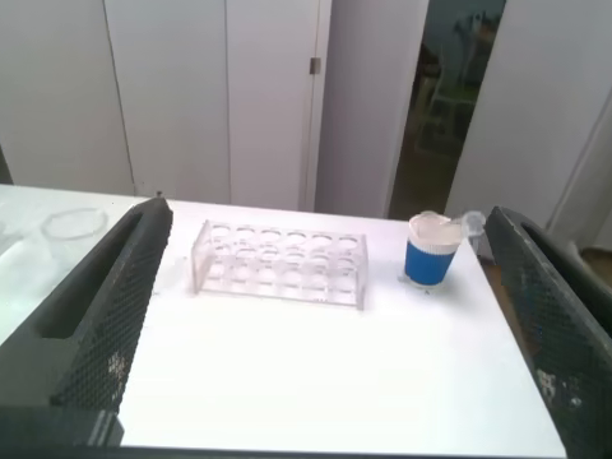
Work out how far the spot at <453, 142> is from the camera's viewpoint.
Estimated at 9.4 ft.
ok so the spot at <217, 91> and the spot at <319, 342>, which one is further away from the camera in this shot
The spot at <217, 91>.
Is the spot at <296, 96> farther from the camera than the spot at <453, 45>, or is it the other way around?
The spot at <453, 45> sits farther back.
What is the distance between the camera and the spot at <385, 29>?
Maybe 3.7 ft.
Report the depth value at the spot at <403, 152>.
Its depth is about 9.1 ft.
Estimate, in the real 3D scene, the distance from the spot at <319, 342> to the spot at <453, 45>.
Around 8.4 ft.
